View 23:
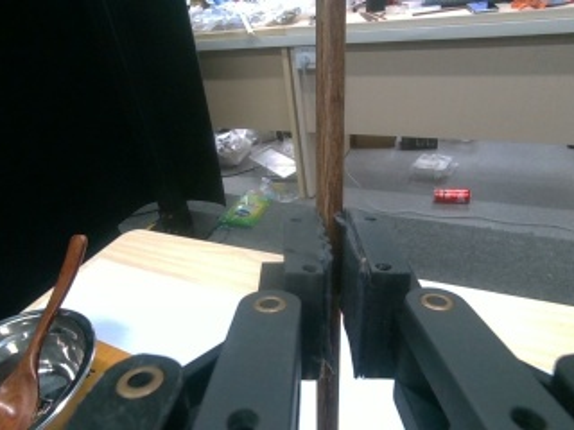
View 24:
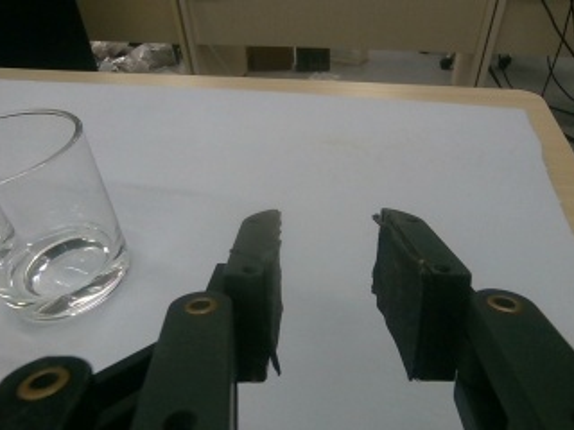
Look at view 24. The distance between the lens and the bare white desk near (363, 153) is 0.30 m.
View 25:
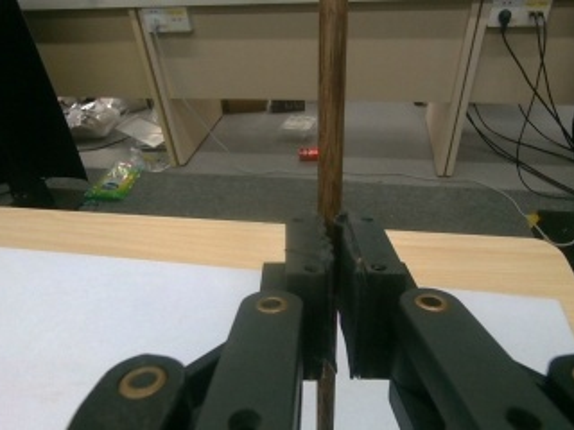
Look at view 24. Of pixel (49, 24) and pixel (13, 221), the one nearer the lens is pixel (13, 221).
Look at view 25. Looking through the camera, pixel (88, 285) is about 0.37 m away.
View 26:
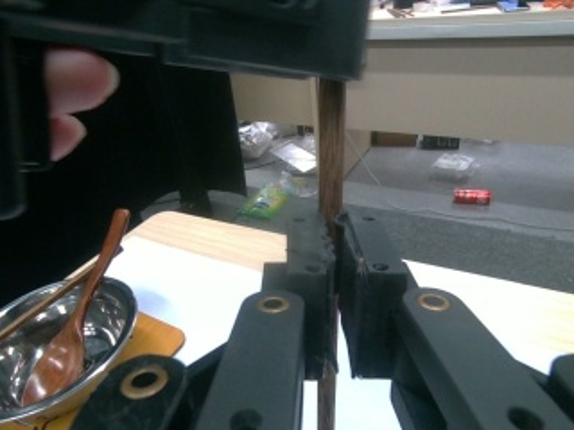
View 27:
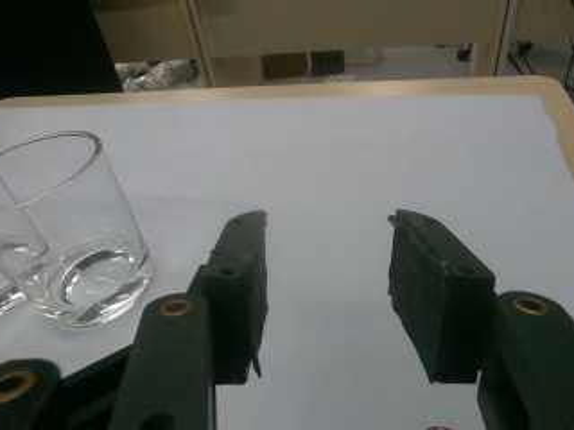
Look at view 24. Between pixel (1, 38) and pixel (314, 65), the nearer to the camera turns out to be pixel (1, 38).
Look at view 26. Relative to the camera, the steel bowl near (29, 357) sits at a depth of 0.33 m.
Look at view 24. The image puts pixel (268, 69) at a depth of 2.32 m.
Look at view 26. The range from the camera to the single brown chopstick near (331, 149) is 0.09 m.
